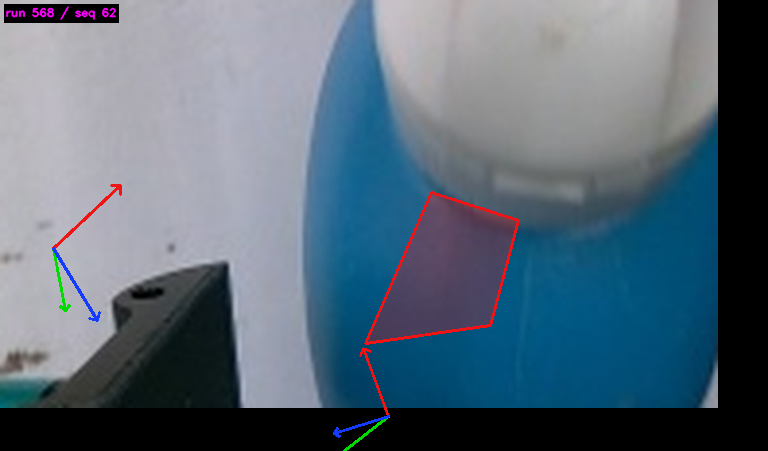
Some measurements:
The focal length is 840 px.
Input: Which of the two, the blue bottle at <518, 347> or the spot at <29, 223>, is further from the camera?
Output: the spot at <29, 223>
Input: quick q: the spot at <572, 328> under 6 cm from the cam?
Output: no
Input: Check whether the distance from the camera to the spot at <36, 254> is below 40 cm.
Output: yes
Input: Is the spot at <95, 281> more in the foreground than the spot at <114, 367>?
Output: no
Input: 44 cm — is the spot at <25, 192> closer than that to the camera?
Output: yes
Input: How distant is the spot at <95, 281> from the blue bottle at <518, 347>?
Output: 17.4 cm
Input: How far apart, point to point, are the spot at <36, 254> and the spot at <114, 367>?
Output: 20.4 cm
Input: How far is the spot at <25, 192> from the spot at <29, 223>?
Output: 1.1 cm
